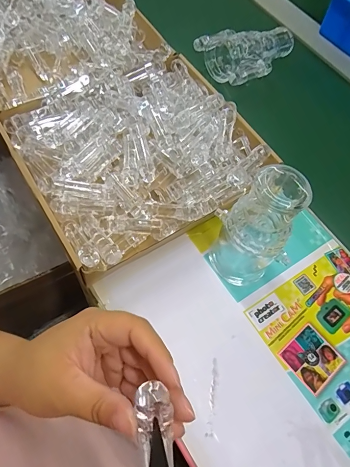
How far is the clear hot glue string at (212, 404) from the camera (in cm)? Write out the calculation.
Edge pixels: (213, 358), (212, 438)
True size: about 8.9 cm
Apparent size = sqrt((213 - 212)^2 + (438 - 358)^2) = 80 px
Focal length: about 340 px
Distance from the camera = focal length * true size / apparent size = 340 * 8.9 / 80 = 37.8 cm
